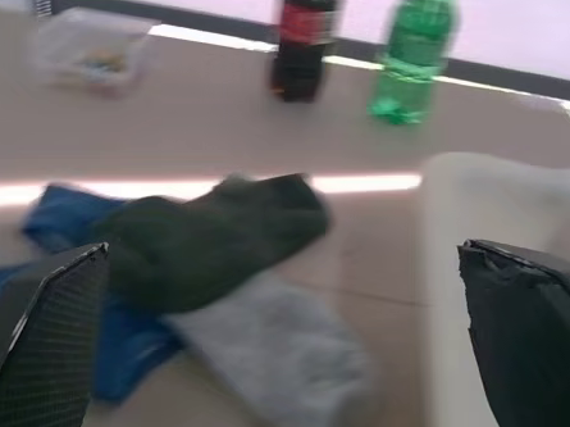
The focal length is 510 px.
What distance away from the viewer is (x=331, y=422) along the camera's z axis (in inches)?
9.99

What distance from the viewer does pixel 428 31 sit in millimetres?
477

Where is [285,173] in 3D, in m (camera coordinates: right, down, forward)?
(-0.001, -0.034, 0.431)

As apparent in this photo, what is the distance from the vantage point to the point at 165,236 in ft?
0.944

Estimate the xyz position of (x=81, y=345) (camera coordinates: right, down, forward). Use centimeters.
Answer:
(-3.5, 2.3, 8.3)

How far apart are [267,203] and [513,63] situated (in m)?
0.615

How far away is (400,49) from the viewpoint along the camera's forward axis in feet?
1.612

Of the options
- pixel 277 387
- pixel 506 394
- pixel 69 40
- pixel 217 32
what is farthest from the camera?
pixel 217 32

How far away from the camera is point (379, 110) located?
53.8 centimetres

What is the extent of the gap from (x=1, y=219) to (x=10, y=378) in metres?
0.308

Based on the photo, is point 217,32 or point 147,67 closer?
point 147,67

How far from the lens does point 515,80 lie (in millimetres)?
823

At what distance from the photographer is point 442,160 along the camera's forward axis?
0.892 ft

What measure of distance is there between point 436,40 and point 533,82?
0.422 metres

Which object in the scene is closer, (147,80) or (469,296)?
(469,296)

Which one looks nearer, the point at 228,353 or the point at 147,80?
the point at 228,353

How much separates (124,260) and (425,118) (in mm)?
404

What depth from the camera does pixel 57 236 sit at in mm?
283

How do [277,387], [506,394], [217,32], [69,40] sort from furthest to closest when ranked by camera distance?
[217,32] → [69,40] → [277,387] → [506,394]

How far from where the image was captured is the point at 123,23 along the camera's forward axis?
525 millimetres

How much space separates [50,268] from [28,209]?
0.297 m

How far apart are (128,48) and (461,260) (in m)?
0.512

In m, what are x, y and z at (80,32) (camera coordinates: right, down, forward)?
(-0.215, -0.190, 0.509)
